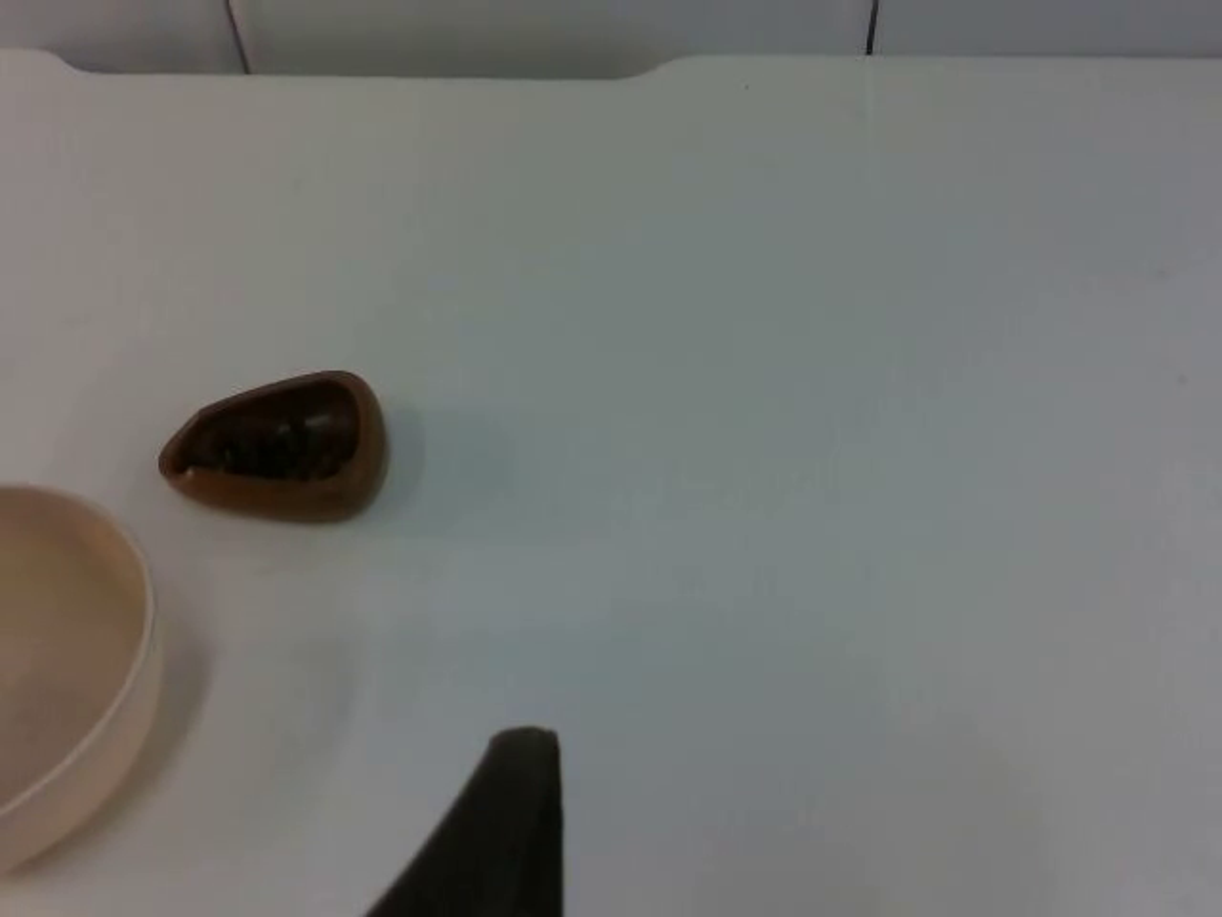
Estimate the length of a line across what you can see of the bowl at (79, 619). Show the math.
Physical size ~ 11.1 cm
Edges: (81, 499), (81, 822)
Size in pixels = 822 - 499 = 323 px
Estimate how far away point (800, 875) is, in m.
0.390
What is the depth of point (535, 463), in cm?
51.5
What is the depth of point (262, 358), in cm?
56.7
